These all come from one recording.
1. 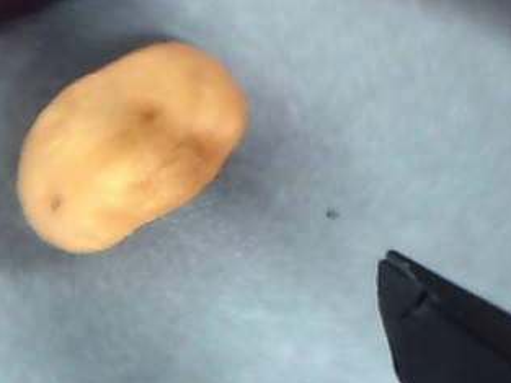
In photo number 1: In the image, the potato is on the left.
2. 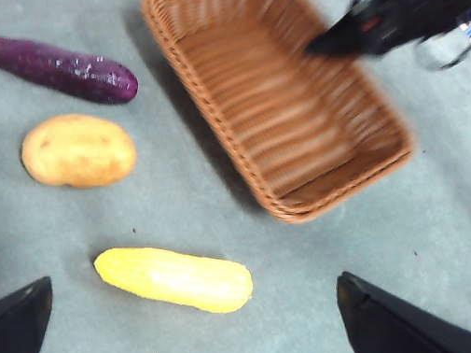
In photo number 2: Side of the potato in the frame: left.
